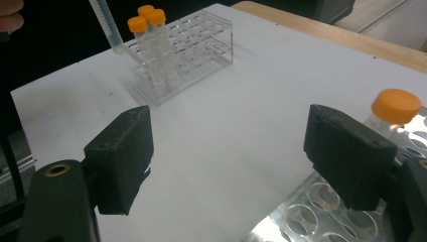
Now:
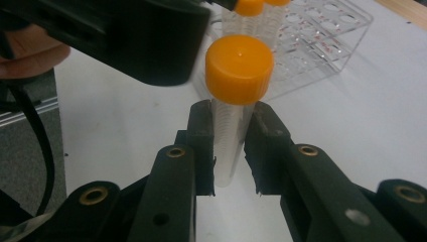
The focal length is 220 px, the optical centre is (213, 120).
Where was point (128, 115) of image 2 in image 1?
[81, 123]
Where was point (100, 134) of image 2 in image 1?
[61, 140]
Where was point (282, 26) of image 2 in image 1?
[173, 37]
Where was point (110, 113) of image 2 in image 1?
[67, 125]
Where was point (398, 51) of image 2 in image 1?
[267, 40]
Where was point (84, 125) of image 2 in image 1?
[47, 138]
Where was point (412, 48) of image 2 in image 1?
[275, 37]
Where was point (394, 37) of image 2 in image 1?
[264, 32]
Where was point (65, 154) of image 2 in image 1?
[35, 160]
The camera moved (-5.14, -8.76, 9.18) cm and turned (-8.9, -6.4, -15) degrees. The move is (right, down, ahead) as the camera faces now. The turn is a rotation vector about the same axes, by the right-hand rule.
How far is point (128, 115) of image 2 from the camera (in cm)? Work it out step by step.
In image 1: (81, 123)
Lens distortion: small
With the camera's turn undone = (81, 123) rotated by (8.9, 6.4, 15) degrees = (118, 60)
Shift in y = 60 − 115 = -55 px
Pixels from centre = 60 − 120 = -60 px
Depth = (focal length × move down − pixels from centre × move ahead) / shift = (220 × (-8.76) − (-60) × 9.18) / (-55) = (-1927.2 − (-550.8)) / (-55) = -1376.4 / (-55) = 25.0 cm
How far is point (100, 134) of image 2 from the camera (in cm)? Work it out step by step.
In image 1: (61, 140)
Lens distortion: small
With the camera's turn undone = (61, 140) rotated by (8.9, 6.4, 15) degrees = (98, 71)
Shift in y = 71 − 134 = -63 px
Pixels from centre = 71 − 120 = -49 px
Depth = (focal length × move down − pixels from centre × move ahead) / shift = (220 × (-8.76) − (-49) × 9.18) / (-63) = (-1927.2 − (-449.82)) / (-63) = -1477.38 / (-63) = 23.5 cm
